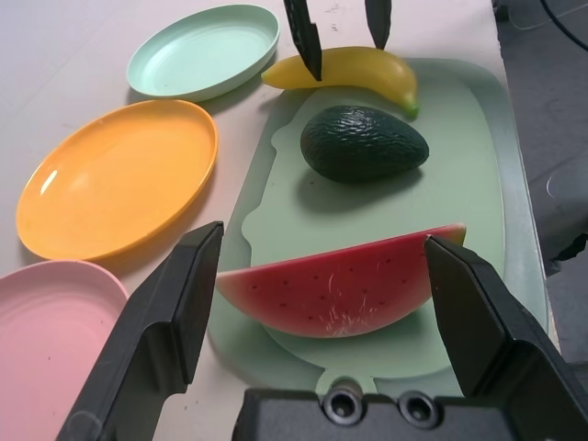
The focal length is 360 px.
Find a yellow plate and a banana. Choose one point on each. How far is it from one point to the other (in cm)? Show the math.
Yellow plate: at (123, 176), depth ~ 34.4 cm
Banana: at (368, 68), depth ~ 31.2 cm
Gap across the image ~ 24.4 cm
Depth gap = 34.4 - 31.2 = 3.2 cm
Total distance = sqrt(gap across the image**2 + depth gap**2) = sqrt(24.4**2 + 3.2**2) = 24.6 cm
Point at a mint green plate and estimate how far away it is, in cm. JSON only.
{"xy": [211, 50], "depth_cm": 45.0}
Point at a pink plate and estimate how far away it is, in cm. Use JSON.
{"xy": [62, 307], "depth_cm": 26.1}
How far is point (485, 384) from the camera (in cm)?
8.6
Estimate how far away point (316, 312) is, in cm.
17.7
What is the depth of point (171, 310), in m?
0.080
